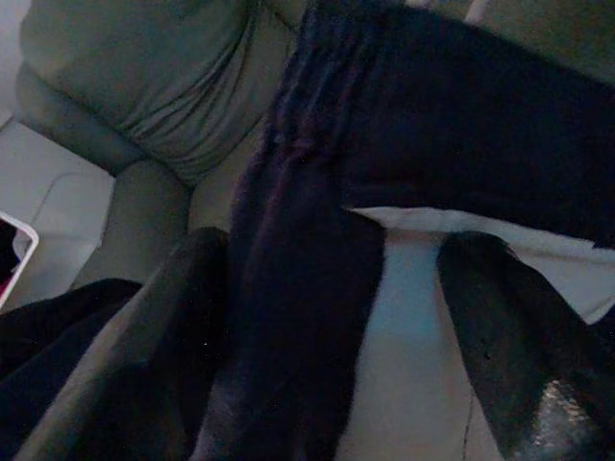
- Depth to pixel [376, 370], please. Use a full sentence.
- In this image, the depth of pixel [376, 370] is roughly 9.9 cm.
- Determine the distance from the dark cloth at [317, 289] to pixel [216, 149]. Use a full sentence.
- The segment joining the dark cloth at [317, 289] and pixel [216, 149] has a length of 90.2 cm.
- Range to the dark cloth at [317, 289]? Use a full sentence.
- The depth of the dark cloth at [317, 289] is 8.4 cm.
